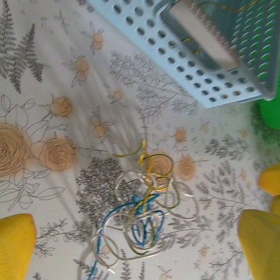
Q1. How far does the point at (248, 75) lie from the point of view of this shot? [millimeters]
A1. Roughly 212 mm.

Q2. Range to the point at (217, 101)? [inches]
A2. Roughly 10.8 in.

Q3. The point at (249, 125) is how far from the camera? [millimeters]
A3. Roughly 365 mm.

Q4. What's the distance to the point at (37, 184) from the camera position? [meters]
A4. Roughly 0.167 m.

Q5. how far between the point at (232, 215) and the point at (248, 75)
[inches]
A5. Roughly 7.3 in.

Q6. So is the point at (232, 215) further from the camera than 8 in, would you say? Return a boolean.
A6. True

